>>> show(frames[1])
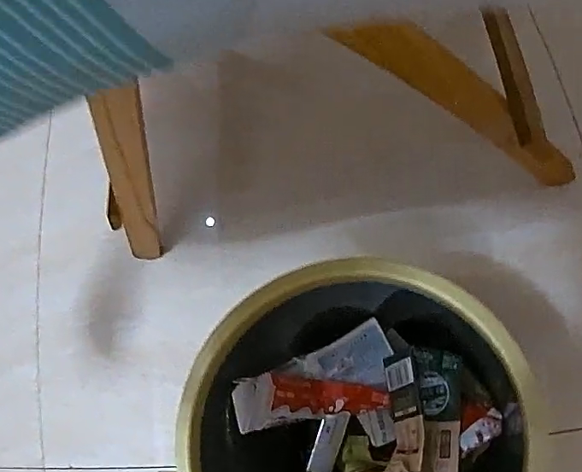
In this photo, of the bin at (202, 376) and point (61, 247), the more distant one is point (61, 247).
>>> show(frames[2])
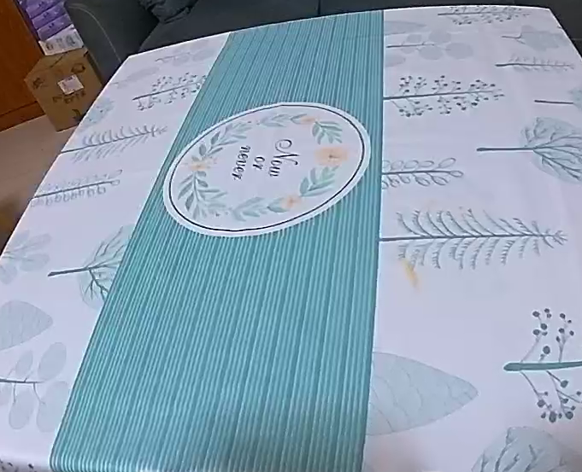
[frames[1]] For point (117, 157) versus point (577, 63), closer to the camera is point (117, 157).
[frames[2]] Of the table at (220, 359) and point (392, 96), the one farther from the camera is point (392, 96).
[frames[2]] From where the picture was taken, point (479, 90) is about 51.7 cm away.
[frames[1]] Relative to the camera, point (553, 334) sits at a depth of 48.9 cm.
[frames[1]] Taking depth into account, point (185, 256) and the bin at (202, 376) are 33.9 cm apart.
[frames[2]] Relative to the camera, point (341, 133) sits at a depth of 50.9 cm.
